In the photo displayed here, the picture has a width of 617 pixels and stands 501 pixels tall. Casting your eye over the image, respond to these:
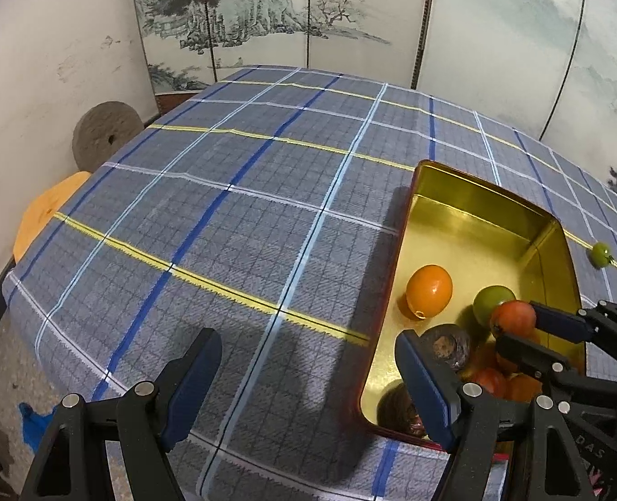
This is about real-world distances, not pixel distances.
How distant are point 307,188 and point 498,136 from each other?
425 millimetres

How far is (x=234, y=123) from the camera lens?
0.38 metres

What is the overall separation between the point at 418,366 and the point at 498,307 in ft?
0.37

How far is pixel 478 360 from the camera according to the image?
6.82 inches

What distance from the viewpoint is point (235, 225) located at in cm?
25.1

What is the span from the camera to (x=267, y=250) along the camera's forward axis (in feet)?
0.77

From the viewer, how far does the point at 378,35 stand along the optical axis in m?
0.72

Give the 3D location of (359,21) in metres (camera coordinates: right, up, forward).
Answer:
(0.181, 0.808, 0.720)

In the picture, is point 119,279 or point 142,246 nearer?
point 119,279

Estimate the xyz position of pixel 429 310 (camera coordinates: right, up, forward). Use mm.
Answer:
(84, -41, 178)

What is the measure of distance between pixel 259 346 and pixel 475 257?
0.690ft

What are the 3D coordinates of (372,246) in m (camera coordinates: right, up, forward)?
(0.056, 0.003, 0.239)

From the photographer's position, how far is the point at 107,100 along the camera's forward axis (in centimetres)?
107.5

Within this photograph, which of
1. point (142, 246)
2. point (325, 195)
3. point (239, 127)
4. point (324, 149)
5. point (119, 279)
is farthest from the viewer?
point (239, 127)

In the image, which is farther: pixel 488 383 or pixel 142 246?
pixel 142 246

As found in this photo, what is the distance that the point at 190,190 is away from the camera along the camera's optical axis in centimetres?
28.2

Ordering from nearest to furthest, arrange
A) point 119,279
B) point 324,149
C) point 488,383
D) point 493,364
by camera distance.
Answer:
point 488,383, point 493,364, point 119,279, point 324,149

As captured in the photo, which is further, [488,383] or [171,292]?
[171,292]

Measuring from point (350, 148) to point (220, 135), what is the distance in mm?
181

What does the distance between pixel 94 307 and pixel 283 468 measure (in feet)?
0.67

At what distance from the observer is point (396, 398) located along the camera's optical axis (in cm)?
14.3

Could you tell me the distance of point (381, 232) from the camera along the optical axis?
0.820 feet

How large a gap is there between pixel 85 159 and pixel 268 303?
1.48 meters
